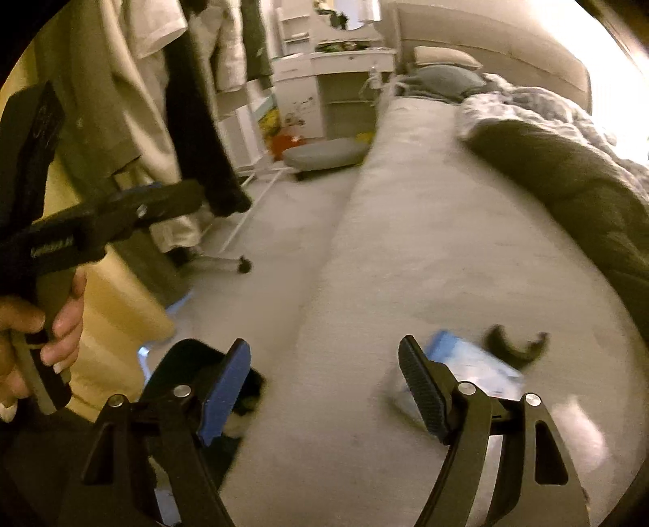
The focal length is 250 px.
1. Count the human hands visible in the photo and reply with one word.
One
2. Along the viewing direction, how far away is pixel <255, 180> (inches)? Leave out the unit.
49.6
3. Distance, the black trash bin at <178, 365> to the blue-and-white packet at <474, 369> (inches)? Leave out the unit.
15.9
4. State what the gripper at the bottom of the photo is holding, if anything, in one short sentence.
The gripper's jaws are open and holding nothing.
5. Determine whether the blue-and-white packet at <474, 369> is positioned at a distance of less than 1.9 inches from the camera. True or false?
false
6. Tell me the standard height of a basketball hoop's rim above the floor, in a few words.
10 feet (about 3.05 metres)
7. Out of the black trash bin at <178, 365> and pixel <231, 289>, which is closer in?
black trash bin at <178, 365>
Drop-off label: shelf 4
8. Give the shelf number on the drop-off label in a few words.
Shelf 4
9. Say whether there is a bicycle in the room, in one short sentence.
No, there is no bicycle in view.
